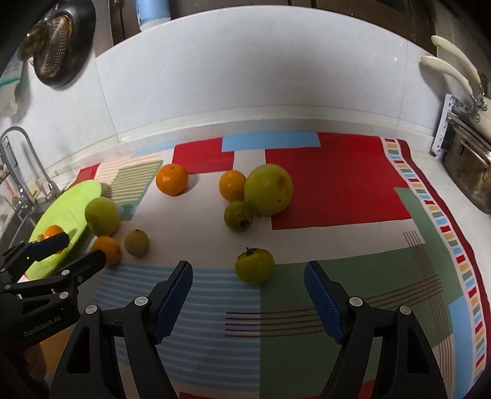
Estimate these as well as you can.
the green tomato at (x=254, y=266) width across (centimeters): 2.8
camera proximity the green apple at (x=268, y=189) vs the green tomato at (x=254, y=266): green tomato
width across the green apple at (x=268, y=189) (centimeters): 4.5
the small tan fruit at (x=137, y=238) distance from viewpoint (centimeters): 15.8
